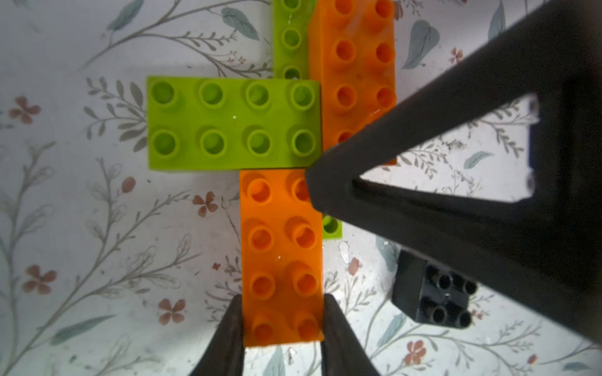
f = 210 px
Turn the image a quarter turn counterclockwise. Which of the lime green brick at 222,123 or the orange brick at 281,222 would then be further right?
the orange brick
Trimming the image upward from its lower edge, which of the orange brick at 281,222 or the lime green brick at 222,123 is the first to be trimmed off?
the orange brick
